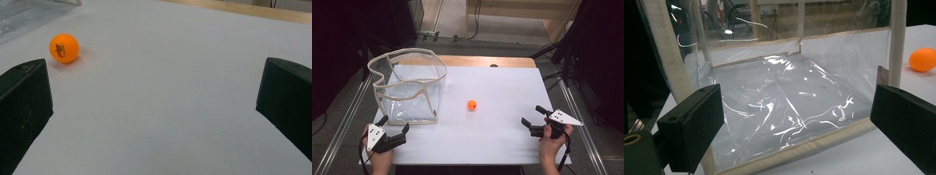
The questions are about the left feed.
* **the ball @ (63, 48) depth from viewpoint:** 28.8 centimetres.
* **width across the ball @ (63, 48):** 3.9 centimetres.
